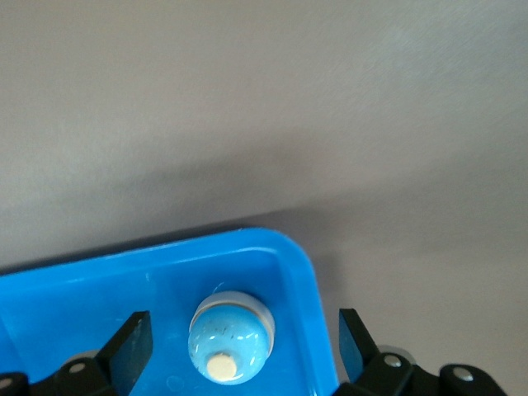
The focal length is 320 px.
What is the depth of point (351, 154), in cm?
20.9
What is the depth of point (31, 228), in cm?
24.9
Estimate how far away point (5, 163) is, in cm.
23.8
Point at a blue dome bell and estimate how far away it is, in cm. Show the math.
Location: (232, 337)
Edges: (188, 337), (274, 337)
Span in the image = 274 - 188 = 86 px
Physical span ≈ 6.1 cm
Depth = focal length × physical span / span in the image = 320 × 6.1 / 86 = 22.7 cm
